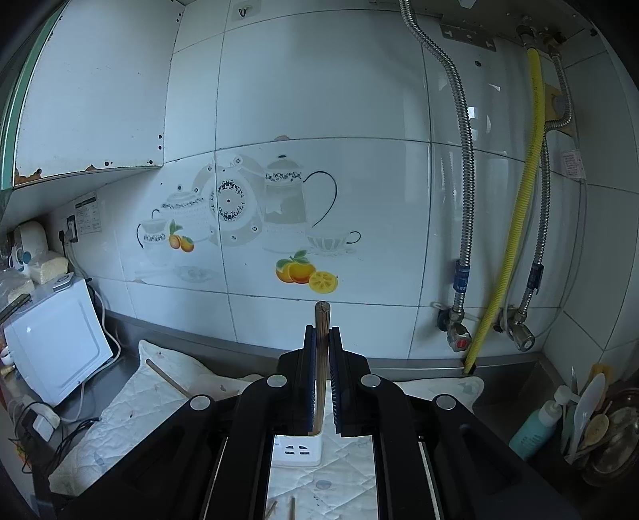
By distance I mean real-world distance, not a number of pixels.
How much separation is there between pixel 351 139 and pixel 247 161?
16.0 cm

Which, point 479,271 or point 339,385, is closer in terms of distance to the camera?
point 339,385

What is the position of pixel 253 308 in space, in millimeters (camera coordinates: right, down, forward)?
(-118, 65, 429)

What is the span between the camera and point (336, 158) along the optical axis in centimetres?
31.9

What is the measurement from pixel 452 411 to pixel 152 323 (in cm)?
64.9

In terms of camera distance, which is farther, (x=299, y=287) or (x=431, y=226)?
(x=299, y=287)

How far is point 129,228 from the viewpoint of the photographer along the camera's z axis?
1.395 feet

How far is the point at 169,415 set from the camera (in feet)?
1.22

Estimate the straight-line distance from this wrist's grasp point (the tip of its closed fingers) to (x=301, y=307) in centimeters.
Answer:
28.2

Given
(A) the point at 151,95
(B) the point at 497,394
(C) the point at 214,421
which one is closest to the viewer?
(C) the point at 214,421

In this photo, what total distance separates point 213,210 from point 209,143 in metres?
0.12

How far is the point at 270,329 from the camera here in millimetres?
438

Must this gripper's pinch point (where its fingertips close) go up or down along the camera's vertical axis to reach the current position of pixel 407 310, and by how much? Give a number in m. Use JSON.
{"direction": "down", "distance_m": 0.025}

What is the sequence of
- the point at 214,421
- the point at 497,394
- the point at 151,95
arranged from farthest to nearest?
the point at 497,394 → the point at 151,95 → the point at 214,421

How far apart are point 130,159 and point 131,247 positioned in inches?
9.42

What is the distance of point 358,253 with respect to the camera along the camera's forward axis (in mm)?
361

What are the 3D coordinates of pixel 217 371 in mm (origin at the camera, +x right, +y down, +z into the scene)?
(-220, 214, 470)

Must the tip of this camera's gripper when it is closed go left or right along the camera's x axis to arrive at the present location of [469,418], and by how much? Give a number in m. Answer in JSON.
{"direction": "right", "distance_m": 0.046}

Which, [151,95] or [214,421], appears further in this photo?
[151,95]

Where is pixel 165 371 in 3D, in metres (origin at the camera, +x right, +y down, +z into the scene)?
(-0.379, 0.243, 0.485)

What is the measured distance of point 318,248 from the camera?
1.210ft

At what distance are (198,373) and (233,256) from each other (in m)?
0.29

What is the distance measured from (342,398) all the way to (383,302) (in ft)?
1.05

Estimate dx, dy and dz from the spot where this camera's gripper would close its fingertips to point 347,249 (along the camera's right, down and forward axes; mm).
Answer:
(41, -71, 232)

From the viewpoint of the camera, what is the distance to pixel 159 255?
43.1cm

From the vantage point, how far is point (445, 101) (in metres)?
0.26

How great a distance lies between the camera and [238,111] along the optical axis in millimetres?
313
